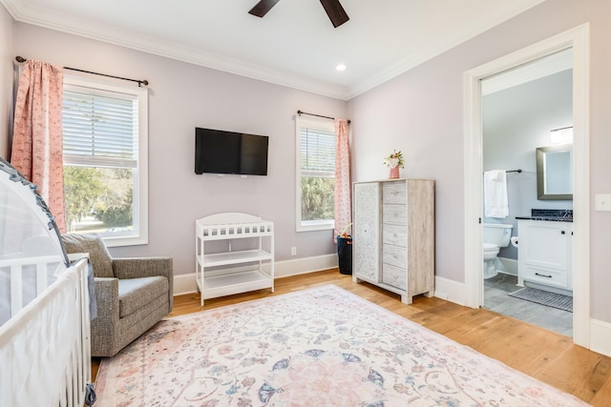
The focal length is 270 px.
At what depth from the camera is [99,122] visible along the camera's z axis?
8.98ft

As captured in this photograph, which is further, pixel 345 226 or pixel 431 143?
pixel 345 226

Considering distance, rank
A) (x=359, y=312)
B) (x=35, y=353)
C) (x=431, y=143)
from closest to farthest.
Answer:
(x=35, y=353)
(x=359, y=312)
(x=431, y=143)

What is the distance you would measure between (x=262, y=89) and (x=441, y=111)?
7.18ft

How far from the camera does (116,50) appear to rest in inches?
109

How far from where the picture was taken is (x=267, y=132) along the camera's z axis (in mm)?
3621

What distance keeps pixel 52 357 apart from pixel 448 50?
3.76m

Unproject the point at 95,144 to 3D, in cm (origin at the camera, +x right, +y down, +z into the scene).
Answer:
(-209, -59, 272)

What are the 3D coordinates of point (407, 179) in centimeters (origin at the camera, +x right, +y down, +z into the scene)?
(105, -25, 283)

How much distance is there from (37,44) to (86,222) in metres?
1.66

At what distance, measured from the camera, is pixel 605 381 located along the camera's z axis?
1603 millimetres

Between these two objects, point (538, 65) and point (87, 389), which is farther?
point (538, 65)

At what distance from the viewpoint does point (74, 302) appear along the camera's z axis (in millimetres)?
1278

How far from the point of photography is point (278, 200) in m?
3.71

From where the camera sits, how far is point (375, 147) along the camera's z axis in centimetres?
384

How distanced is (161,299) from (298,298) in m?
1.31

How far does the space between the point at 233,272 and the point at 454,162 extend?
2.82m

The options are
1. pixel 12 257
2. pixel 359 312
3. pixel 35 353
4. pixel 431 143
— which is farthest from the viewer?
pixel 431 143

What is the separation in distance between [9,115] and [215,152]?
5.63 feet

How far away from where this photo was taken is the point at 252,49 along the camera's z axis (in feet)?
10.1

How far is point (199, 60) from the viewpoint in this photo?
10.3 ft

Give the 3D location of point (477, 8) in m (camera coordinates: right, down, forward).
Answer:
(1.51, -1.72, 2.40)

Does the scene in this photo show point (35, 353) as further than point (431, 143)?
No
